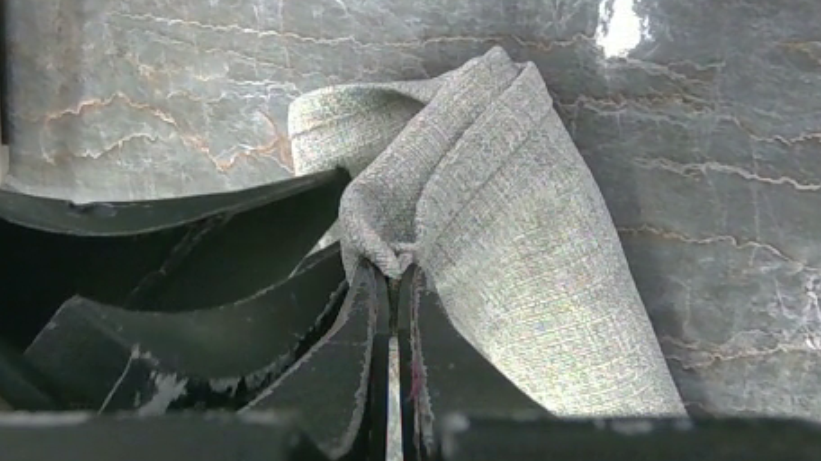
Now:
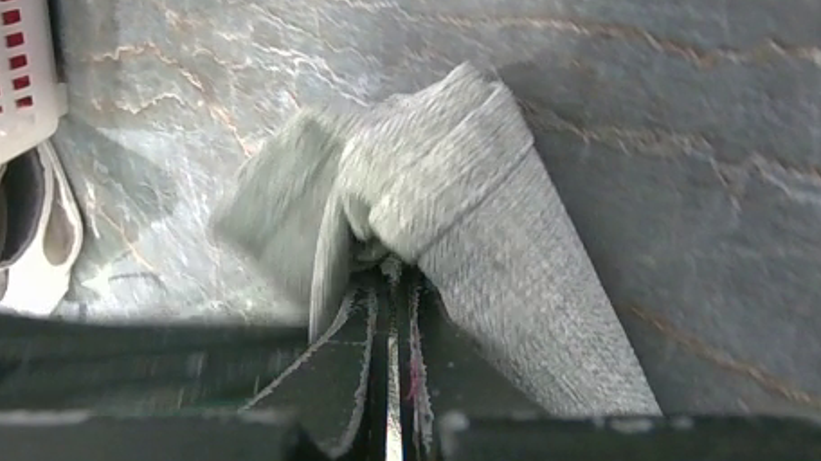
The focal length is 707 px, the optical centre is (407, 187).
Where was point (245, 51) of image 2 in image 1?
[221, 87]
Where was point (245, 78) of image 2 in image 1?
[220, 108]
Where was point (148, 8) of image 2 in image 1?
[120, 65]
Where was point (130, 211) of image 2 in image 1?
hidden
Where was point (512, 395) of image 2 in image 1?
on the gripper
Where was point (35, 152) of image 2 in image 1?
out of view
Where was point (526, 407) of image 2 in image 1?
on the gripper
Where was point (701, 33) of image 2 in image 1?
[545, 33]
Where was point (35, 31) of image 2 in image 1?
out of view
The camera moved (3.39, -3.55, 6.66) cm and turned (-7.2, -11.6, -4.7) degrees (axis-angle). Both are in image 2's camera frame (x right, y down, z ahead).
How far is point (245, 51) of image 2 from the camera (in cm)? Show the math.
In image 1: (221, 87)
Lens distortion: small
With the camera's turn undone = (221, 87) rotated by (7.2, 11.6, 4.7) degrees = (378, -11)
Disparity in x = 378 - 245 = 133 px
Pixels from centre = 378 - 407 = -29 px
Depth = (focal length * move right - pixels from centre * move ahead) / disparity = (707 * 3.39 - (-29) * 6.66) / 133 = (2396.73 - (-193.14)) / 133 = 2589.87 / 133 = 19.5 cm
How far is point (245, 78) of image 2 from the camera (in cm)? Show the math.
In image 1: (220, 108)
Lens distortion: small
With the camera's turn undone = (220, 108) rotated by (7.2, 11.6, 4.7) degrees = (375, 11)
Disparity in x = 375 - 245 = 130 px
Pixels from centre = 375 - 407 = -32 px
Depth = (focal length * move right - pixels from centre * move ahead) / disparity = (707 * 3.39 - (-32) * 6.66) / 130 = (2396.73 - (-213.12)) / 130 = 2609.85 / 130 = 20.1 cm
